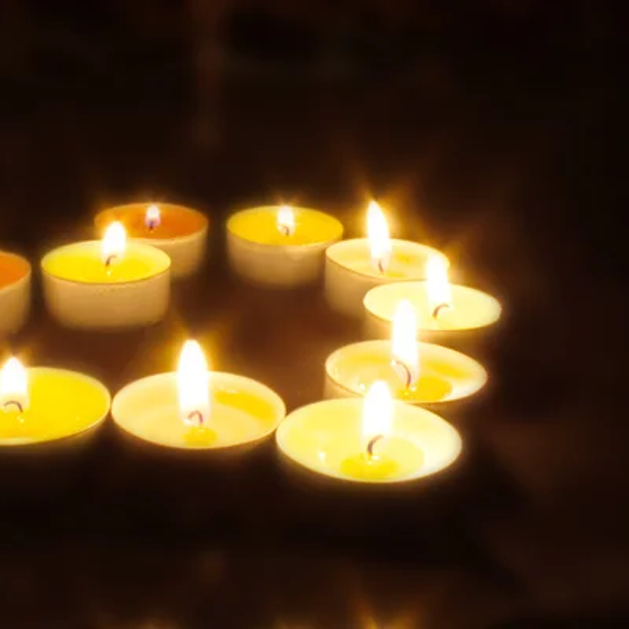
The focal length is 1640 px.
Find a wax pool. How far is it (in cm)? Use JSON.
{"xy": [30, 425], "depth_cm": 37.6}
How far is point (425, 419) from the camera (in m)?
0.358
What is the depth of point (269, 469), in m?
0.346
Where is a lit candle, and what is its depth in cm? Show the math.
Location: (368, 439)
Endpoints: (277, 434), (461, 444)
Span in the image = sqrt((461 - 277)**2 + (444 - 434)**2) = 184 px
Physical span ~ 4.0 cm
Depth = focal length * physical span / span in the image = 1640 * 4.0 / 184 = 35.7 cm
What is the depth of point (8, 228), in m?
0.496
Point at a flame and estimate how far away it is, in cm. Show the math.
Location: (194, 386)
Endpoints: (191, 342), (195, 425)
Span in the image = sqrt((195 - 191)**2 + (425 - 342)**2) = 83 px
Physical span ~ 1.9 cm
Depth = focal length * physical span / span in the image = 1640 * 1.9 / 83 = 37.5 cm
